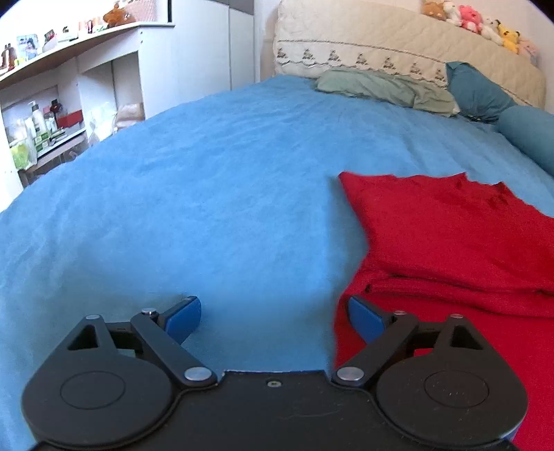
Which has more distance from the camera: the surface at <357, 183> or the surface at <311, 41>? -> The surface at <311, 41>
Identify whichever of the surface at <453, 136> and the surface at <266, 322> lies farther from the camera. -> The surface at <453, 136>
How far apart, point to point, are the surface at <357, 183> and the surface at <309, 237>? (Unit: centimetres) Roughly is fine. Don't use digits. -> Eleven centimetres
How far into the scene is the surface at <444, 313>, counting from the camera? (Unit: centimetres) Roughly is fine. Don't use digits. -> Fourteen centimetres
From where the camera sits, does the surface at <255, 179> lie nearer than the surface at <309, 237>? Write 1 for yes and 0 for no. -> 0
